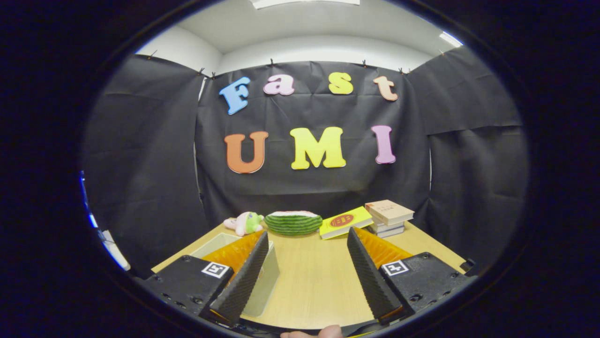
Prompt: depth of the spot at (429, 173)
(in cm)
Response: 82.0

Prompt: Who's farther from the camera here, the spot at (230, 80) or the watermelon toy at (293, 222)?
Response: spot at (230, 80)

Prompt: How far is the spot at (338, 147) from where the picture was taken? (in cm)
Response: 89.9

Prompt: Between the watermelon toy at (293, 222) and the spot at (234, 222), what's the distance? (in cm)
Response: 33.2

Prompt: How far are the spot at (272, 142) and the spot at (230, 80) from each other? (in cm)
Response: 76.4

